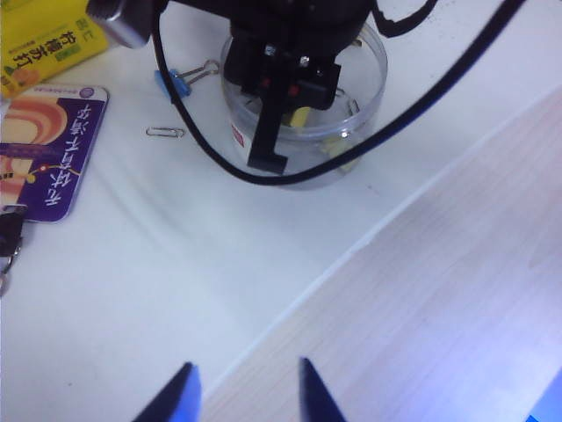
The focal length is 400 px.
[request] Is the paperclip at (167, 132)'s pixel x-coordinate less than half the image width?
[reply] yes
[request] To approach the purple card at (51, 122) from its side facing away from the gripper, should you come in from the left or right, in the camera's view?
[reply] left
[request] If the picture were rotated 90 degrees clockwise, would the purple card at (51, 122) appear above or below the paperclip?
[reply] above
